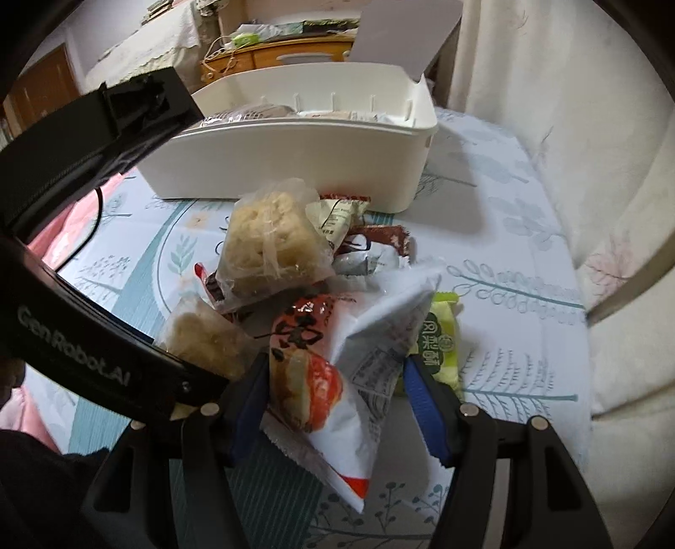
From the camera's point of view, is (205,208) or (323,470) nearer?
(323,470)

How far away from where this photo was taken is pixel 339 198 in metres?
0.19

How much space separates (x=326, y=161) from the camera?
0.566ft

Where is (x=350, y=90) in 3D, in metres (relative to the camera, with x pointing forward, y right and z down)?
(0.299, 0.017, -0.297)

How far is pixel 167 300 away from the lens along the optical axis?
0.594 ft

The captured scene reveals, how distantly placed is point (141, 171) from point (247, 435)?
290 mm

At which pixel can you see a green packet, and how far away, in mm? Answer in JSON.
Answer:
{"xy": [443, 346], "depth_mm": 140}

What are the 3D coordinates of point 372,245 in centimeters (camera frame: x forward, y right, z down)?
(17.5, 2.3, -3.1)

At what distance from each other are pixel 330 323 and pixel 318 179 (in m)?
0.13

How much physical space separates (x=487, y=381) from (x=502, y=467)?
6.2cm

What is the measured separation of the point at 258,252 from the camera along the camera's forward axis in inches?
5.35

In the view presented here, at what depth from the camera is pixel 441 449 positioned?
0.06 meters

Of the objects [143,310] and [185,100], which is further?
[143,310]

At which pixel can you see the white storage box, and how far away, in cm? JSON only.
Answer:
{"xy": [295, 159], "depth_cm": 17.6}

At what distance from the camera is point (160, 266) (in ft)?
0.65

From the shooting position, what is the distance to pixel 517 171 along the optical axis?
265mm

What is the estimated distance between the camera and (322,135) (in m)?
0.15

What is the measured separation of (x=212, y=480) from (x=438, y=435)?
0.221ft

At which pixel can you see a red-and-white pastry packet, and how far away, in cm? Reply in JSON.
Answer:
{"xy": [325, 380], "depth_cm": 8.9}

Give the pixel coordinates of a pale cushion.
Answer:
(591, 211)

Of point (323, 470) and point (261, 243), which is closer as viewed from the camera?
point (323, 470)
